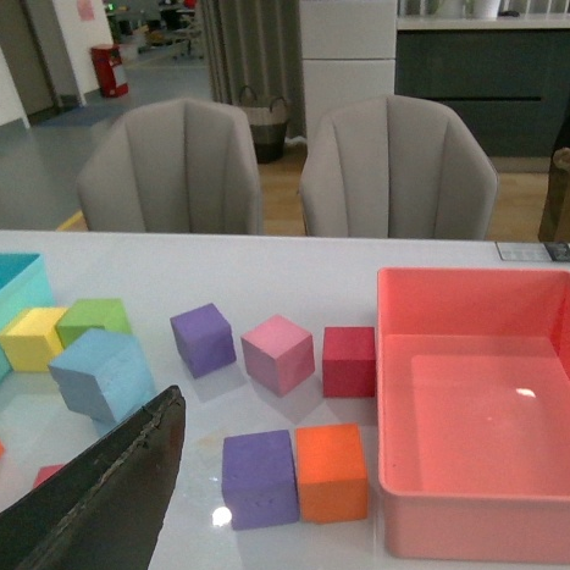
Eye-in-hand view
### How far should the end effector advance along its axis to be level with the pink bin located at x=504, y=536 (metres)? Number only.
0.160

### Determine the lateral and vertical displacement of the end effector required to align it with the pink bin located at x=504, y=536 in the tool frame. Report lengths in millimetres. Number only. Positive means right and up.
[117, -284]

